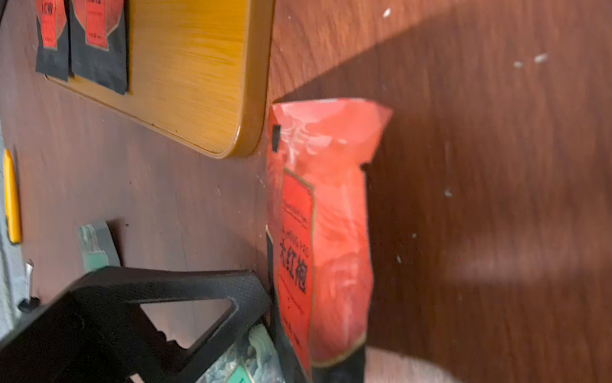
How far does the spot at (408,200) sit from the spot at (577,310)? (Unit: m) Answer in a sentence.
The actual distance between the spot at (577,310) and the spot at (408,200) is close to 0.044 m.
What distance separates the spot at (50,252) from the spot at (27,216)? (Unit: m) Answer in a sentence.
The straight-line distance between the spot at (50,252) and the spot at (27,216) is 0.114 m.
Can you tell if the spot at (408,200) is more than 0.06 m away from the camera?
yes
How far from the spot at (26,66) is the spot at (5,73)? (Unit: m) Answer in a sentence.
The direct distance between the spot at (5,73) and the spot at (26,66) works out to 0.137 m.
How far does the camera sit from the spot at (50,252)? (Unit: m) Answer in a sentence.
The image puts the spot at (50,252) at a depth of 0.433 m.
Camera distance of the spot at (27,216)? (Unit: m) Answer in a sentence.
The camera is separated from the spot at (27,216) by 0.509 m.
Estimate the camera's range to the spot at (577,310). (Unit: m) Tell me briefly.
The spot at (577,310) sits 0.075 m from the camera.
